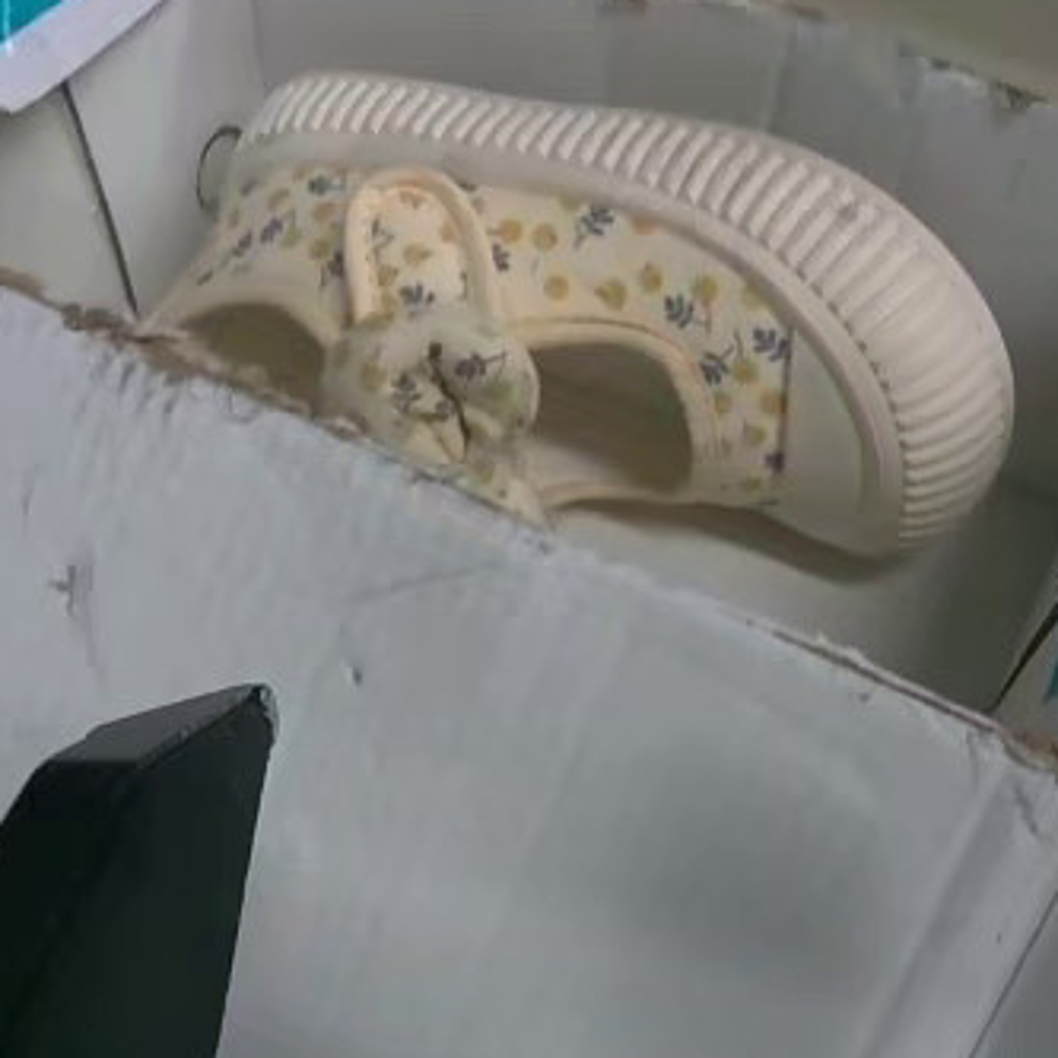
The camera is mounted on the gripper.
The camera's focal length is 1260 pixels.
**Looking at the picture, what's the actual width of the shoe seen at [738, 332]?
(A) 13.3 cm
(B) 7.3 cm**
(B)

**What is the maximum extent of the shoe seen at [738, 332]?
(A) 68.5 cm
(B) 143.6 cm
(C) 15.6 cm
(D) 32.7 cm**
(C)

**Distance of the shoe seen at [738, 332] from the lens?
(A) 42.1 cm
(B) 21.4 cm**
(B)

